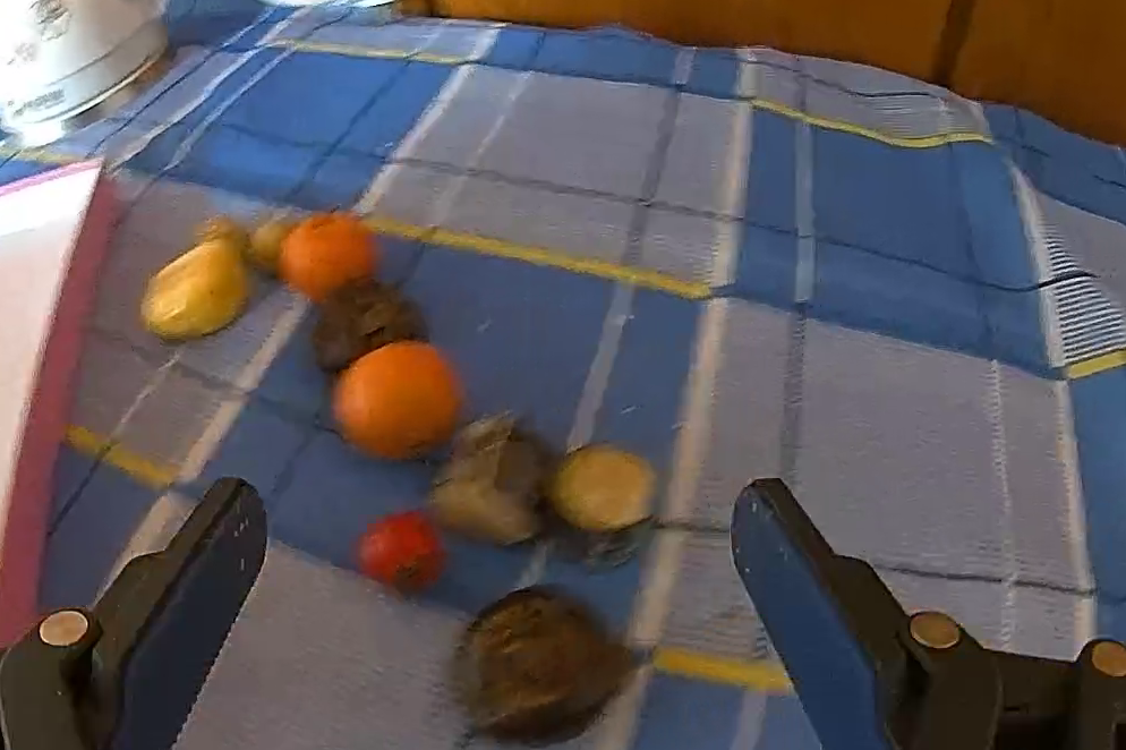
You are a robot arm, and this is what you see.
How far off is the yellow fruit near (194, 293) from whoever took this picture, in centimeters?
The yellow fruit near (194, 293) sits about 27.4 centimeters away.
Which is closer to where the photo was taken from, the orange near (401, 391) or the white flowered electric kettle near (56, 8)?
The orange is closest.
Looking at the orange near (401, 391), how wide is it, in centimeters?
Approximately 4.3 centimeters.
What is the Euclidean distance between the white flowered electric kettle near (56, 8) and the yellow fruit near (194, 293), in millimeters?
Roughly 267 millimeters.
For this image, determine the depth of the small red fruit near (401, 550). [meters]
That's 0.198 meters.
